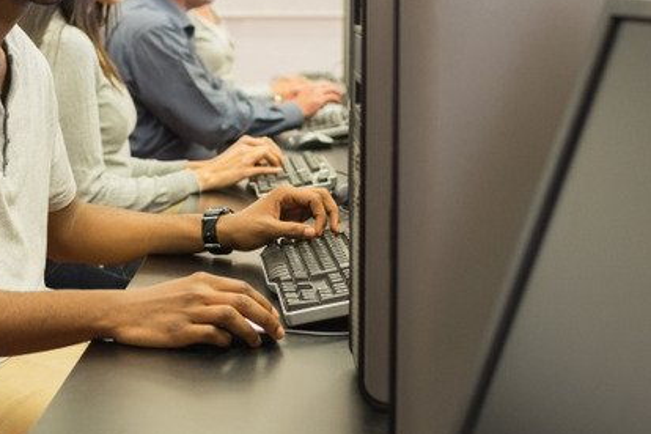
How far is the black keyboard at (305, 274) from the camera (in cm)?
147.6
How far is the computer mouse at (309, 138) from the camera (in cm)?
319.5
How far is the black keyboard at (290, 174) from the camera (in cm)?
238.7
